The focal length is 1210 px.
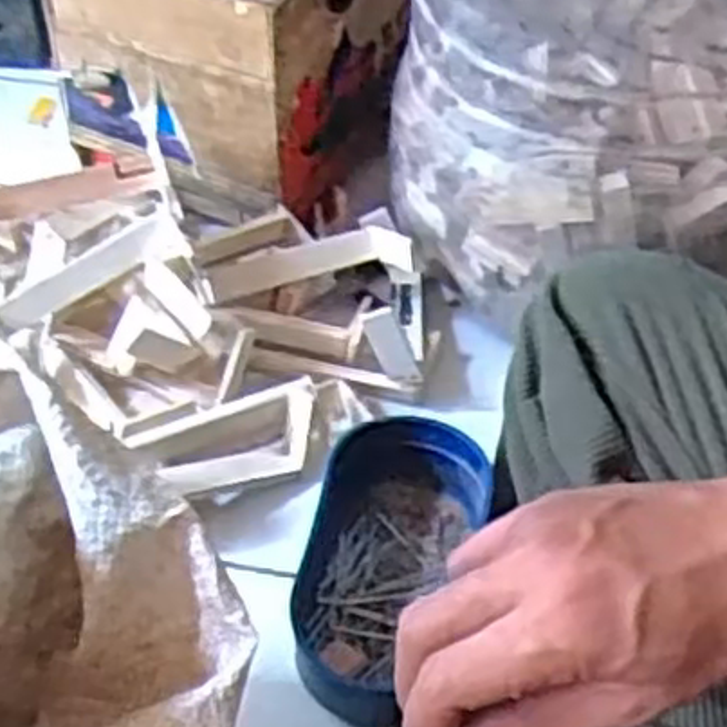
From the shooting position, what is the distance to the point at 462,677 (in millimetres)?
374

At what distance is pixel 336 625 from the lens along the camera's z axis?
1.870 feet

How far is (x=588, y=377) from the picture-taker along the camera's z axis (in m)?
0.536

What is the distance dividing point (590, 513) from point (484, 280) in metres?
0.290

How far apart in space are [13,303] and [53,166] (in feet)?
0.809

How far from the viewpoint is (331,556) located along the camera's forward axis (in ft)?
1.980

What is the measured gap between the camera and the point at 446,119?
0.644 m

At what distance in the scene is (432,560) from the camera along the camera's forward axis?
0.603 m

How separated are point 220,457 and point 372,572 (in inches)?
3.94

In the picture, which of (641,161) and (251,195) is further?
(251,195)

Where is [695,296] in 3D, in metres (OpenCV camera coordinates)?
(0.149, -0.029, 0.551)

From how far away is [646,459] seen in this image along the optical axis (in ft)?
1.670

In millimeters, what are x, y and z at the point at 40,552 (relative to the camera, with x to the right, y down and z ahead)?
(-121, 71, 449)

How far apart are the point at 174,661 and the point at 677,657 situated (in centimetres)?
18.0

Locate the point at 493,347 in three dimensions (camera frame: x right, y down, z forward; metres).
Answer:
(0.075, -0.008, 0.704)

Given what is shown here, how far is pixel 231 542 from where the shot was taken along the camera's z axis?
60.8 cm

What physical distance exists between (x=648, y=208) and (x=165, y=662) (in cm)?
33.5

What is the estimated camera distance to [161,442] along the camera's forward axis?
24.20 inches

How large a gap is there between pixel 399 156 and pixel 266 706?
0.310 meters
